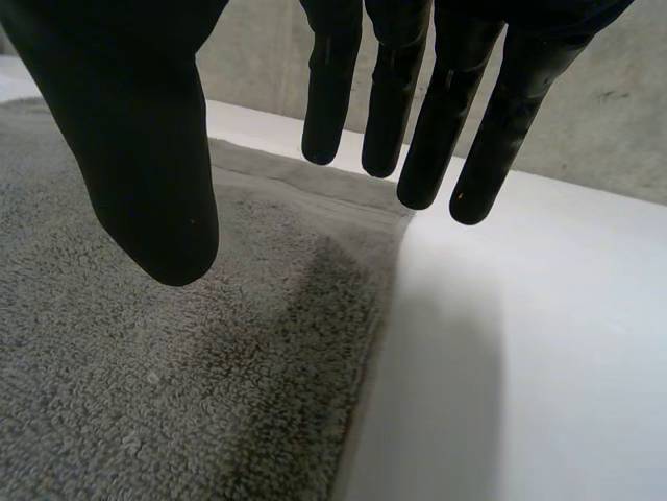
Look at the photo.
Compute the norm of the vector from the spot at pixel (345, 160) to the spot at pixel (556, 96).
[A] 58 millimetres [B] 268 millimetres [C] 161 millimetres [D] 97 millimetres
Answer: [B] 268 millimetres
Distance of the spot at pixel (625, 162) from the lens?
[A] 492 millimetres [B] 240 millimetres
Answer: [A] 492 millimetres
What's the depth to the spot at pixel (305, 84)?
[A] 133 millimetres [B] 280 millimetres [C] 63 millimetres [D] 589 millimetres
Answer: [D] 589 millimetres
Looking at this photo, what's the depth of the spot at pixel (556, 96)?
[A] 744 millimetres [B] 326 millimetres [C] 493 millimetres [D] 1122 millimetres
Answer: [C] 493 millimetres
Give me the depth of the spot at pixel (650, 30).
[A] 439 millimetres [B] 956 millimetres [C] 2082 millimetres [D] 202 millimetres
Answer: [A] 439 millimetres
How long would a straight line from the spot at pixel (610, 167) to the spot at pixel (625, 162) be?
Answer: 17 millimetres
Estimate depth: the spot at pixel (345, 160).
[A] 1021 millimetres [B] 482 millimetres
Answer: [B] 482 millimetres
